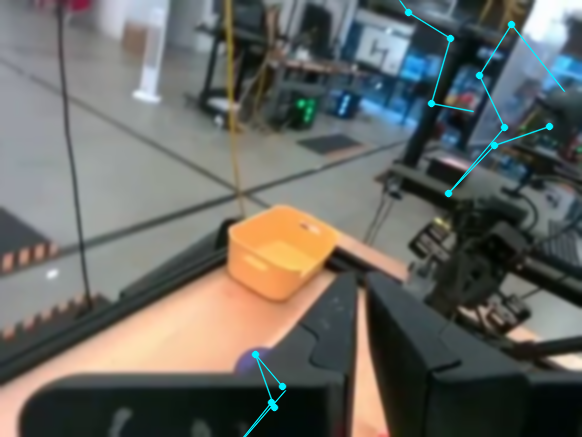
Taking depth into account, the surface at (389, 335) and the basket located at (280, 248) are 70.3cm apart.
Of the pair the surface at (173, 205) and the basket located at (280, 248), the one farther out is the surface at (173, 205).
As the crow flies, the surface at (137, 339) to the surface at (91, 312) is 6.4cm.
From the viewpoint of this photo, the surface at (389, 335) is 8.3cm away.
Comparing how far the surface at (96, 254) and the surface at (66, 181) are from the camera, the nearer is the surface at (96, 254).
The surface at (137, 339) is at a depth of 51.4cm.
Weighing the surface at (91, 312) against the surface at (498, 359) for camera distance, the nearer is the surface at (498, 359).
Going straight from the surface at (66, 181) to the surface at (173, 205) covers 60.3cm.
